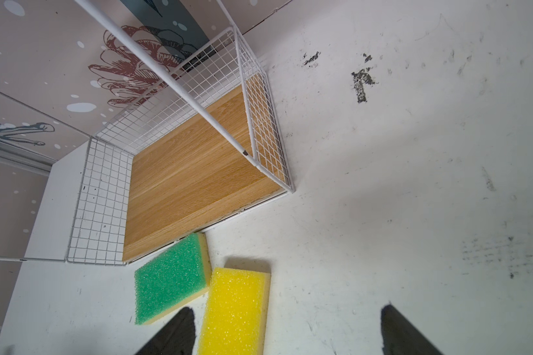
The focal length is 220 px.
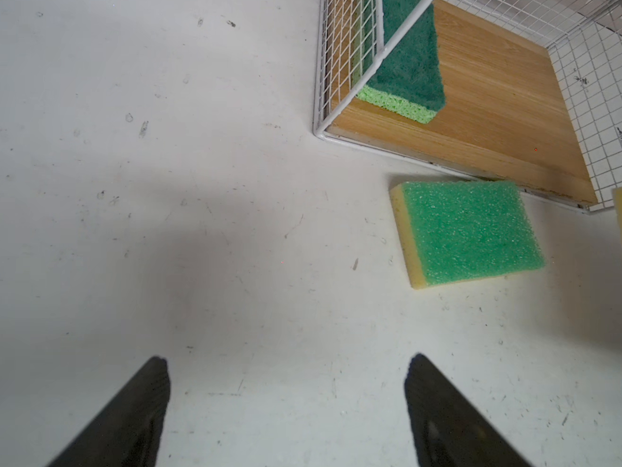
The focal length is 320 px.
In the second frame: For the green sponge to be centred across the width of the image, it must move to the left.
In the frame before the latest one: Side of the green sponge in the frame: left.
